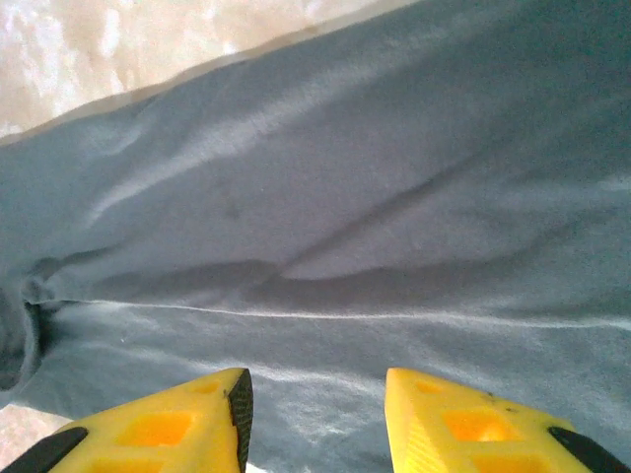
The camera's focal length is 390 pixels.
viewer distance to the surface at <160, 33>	19.7 centimeters
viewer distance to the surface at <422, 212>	15.9 centimeters
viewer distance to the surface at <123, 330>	27.4 centimeters
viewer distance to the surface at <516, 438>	6.1 centimeters
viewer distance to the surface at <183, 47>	19.3 centimeters
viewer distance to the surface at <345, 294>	18.5 centimeters
